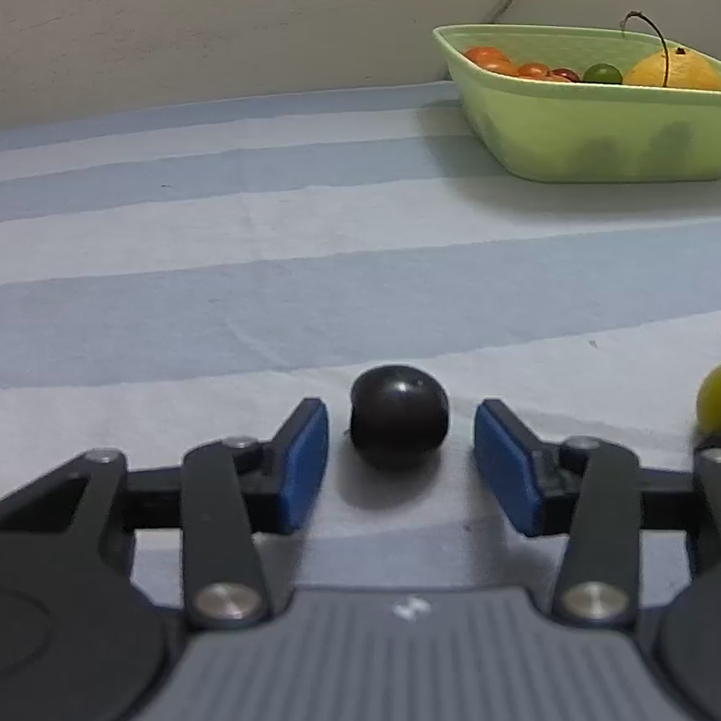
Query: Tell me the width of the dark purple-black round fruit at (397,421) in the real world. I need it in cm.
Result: About 2.4 cm.
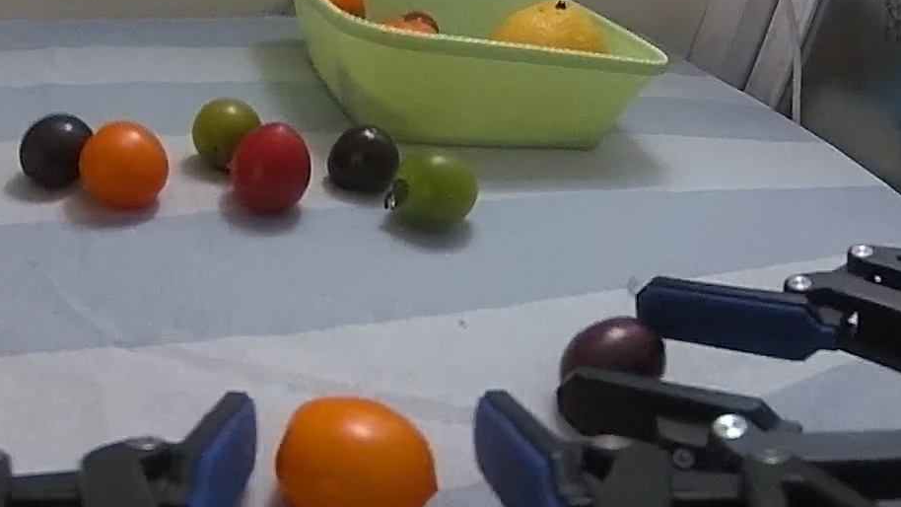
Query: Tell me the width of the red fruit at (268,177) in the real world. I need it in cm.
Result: About 2.7 cm.
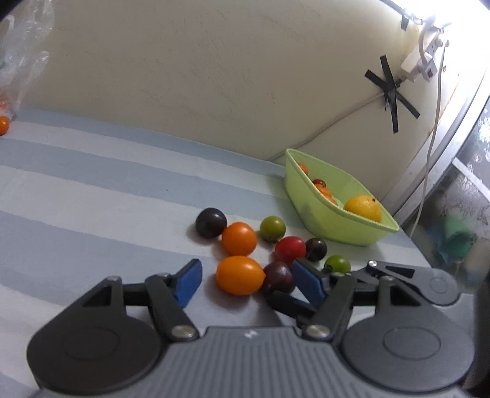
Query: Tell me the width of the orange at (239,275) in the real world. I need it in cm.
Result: About 3.4 cm.
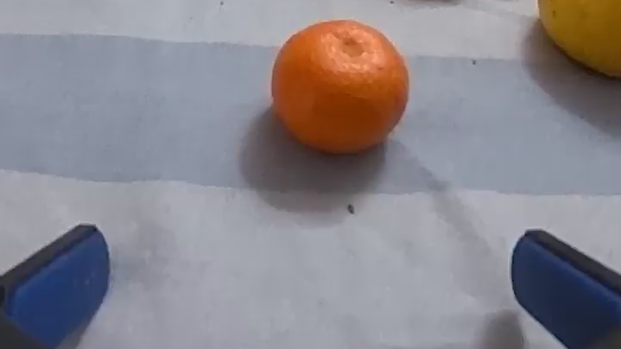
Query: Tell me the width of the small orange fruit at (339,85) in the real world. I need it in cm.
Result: About 3.7 cm.
